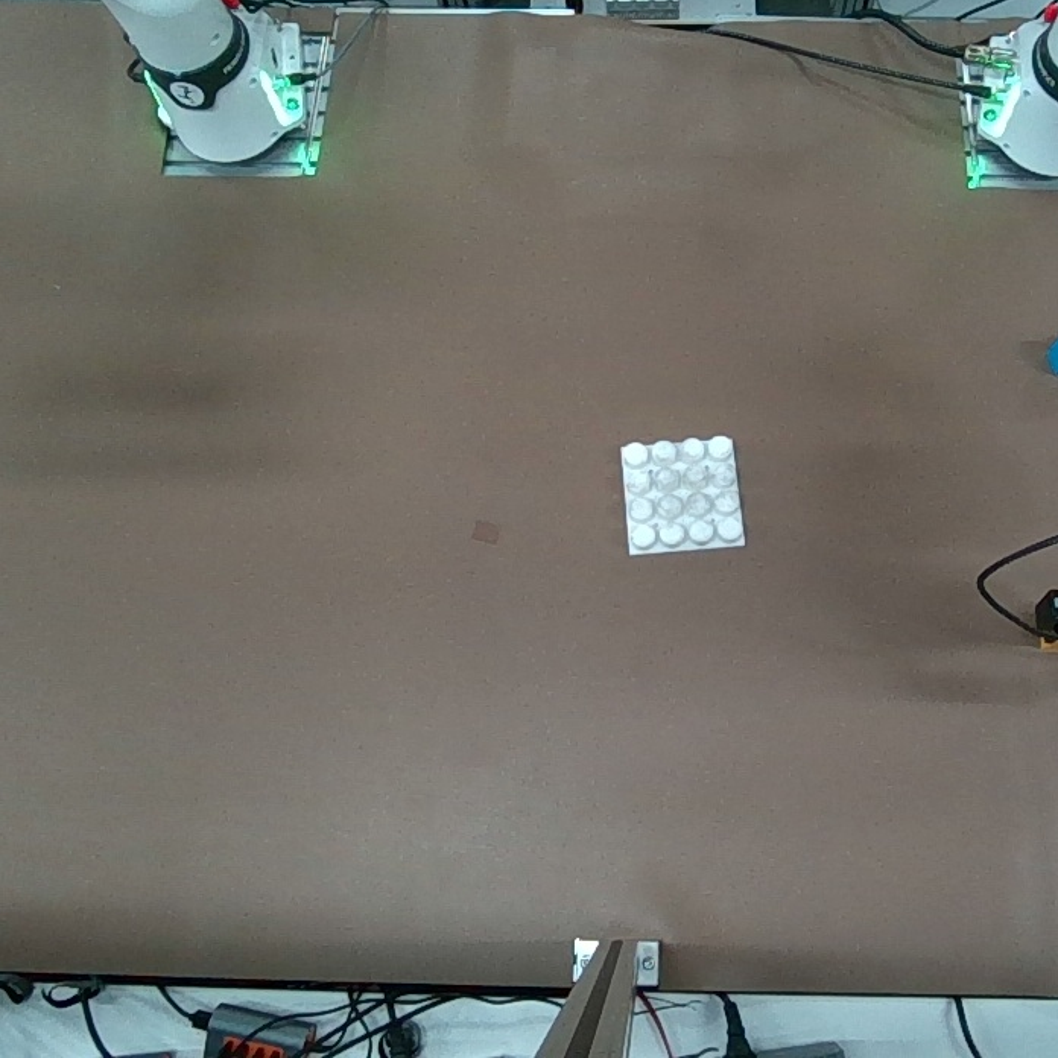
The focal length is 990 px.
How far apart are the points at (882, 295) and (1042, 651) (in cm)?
45.5
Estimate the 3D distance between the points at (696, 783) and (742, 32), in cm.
97.4
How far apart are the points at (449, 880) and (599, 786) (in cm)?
17.5
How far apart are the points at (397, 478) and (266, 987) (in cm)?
53.6
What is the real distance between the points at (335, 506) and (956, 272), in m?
0.793
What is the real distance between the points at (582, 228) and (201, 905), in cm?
86.3
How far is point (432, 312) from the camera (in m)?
1.202
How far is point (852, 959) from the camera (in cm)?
96.8
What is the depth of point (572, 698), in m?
1.050
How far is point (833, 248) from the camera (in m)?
1.232
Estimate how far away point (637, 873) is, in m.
0.993
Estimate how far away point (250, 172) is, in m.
1.272
